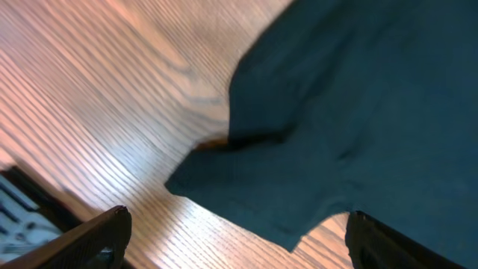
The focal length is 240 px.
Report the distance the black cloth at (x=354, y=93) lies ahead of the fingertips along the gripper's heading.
15.3 cm
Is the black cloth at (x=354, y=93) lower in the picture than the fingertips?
no
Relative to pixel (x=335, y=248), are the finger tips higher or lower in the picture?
higher
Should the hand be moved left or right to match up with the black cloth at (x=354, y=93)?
right
